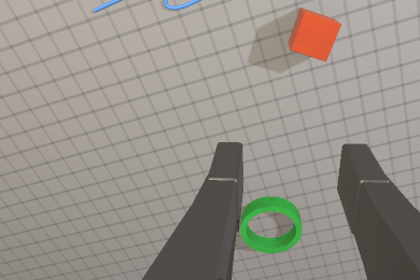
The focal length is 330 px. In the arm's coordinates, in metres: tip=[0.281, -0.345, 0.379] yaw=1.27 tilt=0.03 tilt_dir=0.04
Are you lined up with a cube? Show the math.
Cube: pixel (313, 35)
Where the gripper would land: (271, 30)
Gap right in the image ≈ 0.043 m
Gap up in the image ≈ 0.002 m
Image right, in the arm's axes = (cos(yaw), sin(yaw)) = (cos(1.27), sin(1.27)) = (0.296, 0.955)
Image up, in the arm's axes = (-sin(yaw), cos(yaw)) = (-0.955, 0.296)
Move = gap right × image right + gap up × image up = 0.043 × (0.296, 0.955) + 0.002 × (-0.955, 0.296) = (0.011, 0.042) m
Target = tip + move = (0.281, -0.345) + (0.011, 0.042) = (0.292, -0.303) m
Distance to move = √(0.011² + 0.042²) = 0.043 m
Lined up (within 0.02 m)? 0.043 ≥ 0.02, so no
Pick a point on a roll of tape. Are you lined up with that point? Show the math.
Roll of tape: pixel (276, 242)
Where the gripper would land: (271, 30)
Gap right in the image ≈ 0.014 m
Gap up in the image ≈ -0.328 m
Image right, in the arm's axes = (cos(yaw), sin(yaw)) = (cos(1.27), sin(1.27)) = (0.296, 0.955)
Image up, in the arm's axes = (-sin(yaw), cos(yaw)) = (-0.955, 0.296)
Move = gap right × image right + gap up × image up = 0.014 × (0.296, 0.955) + (-0.328) × (-0.955, 0.296) = (0.317, -0.084) m
Target = tip + move = (0.281, -0.345) + (0.317, -0.084) = (0.598, -0.429) m
Distance to move = √(0.317² + (-0.084)²) = 0.328 m
Lined up (within 0.02 m)? 0.328 ≥ 0.02, so no
